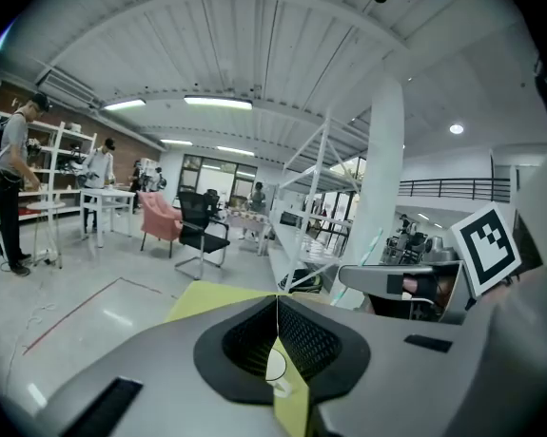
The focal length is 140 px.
Is pixel column 371, row 236 set back farther from the camera than pixel column 282, row 239? Return a boolean. False
Is pixel column 197, row 178 set back farther from the camera than pixel column 205, row 259? Return a boolean. True
Is pixel column 198, row 294 set back farther from the camera than pixel column 170, row 142? Return a boolean. False
Give me the depth of pixel column 178, row 225. [m] Leave out the unit. 1.94
